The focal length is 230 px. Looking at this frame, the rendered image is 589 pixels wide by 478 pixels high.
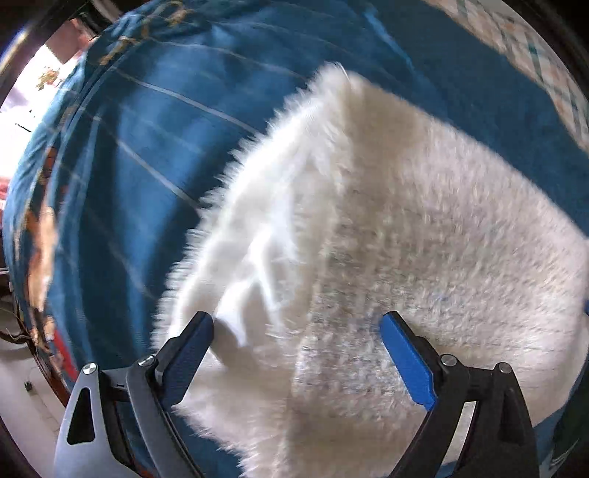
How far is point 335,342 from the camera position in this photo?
4.84 inches

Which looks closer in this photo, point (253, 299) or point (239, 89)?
point (253, 299)

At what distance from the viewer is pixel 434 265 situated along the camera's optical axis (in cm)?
12.9

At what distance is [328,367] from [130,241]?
6.56 inches

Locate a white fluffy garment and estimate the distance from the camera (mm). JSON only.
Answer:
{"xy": [404, 227], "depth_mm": 129}

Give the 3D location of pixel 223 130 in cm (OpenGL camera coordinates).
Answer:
(-5.5, 8.9, -14.7)

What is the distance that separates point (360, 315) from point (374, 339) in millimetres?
19

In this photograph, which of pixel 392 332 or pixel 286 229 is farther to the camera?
pixel 286 229

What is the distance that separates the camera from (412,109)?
151mm

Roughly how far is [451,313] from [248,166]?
0.17 meters

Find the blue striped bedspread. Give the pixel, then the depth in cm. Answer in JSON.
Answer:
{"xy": [148, 128], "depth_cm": 15.0}

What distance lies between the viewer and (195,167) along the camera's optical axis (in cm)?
14.4

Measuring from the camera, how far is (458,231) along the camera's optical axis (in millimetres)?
130

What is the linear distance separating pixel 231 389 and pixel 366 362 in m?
0.09

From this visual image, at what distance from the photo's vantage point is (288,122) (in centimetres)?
14.3

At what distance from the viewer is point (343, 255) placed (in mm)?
128

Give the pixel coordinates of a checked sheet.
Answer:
[544, 62]

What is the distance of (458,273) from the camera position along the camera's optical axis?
12.8 cm

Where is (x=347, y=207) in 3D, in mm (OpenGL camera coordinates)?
(30, 24, -129)

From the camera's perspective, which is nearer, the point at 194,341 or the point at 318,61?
the point at 194,341
